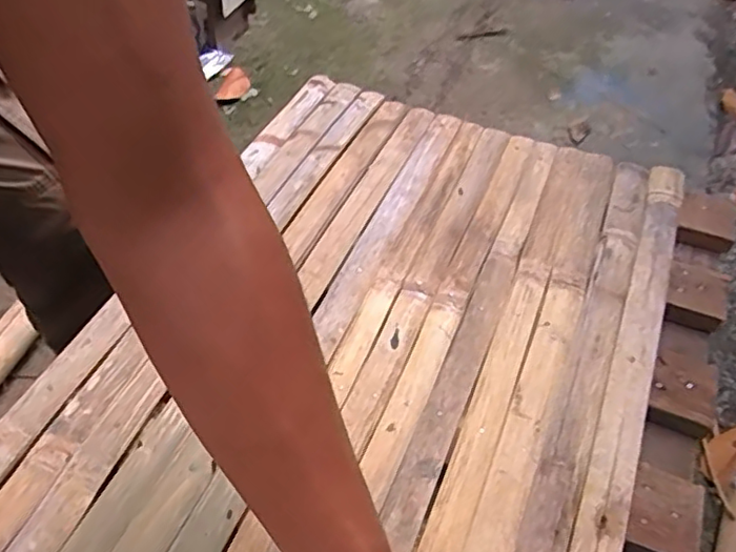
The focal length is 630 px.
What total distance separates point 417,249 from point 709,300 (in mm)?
253

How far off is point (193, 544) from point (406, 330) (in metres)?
0.221

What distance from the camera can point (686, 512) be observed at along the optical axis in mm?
426

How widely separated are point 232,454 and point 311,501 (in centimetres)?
4.3

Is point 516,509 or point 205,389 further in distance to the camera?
point 516,509

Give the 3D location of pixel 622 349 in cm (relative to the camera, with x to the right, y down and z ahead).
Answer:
(20.1, 5.9, 50.4)

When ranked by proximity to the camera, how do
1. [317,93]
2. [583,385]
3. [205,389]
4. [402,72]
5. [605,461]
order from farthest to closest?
[402,72], [317,93], [583,385], [605,461], [205,389]

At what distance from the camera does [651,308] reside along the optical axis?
20.91 inches

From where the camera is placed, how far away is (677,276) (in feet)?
1.857

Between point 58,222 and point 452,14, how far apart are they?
5.018 ft

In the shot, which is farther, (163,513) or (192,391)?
(163,513)

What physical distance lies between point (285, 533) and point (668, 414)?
32.2 centimetres

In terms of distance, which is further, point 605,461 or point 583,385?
point 583,385

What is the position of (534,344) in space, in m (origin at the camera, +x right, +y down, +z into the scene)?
(0.131, 0.055, 0.501)

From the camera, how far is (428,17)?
1.809m

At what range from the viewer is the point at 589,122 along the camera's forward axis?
1.516 metres

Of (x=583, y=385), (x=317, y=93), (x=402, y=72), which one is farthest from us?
(x=402, y=72)

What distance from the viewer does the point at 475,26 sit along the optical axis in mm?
1767

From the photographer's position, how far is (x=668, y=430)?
1.589 feet

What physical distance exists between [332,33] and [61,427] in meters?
1.486

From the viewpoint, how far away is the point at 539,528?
404mm

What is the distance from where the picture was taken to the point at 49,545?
0.382m

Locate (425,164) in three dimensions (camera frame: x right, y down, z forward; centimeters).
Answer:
(5.6, -11.0, 64.4)
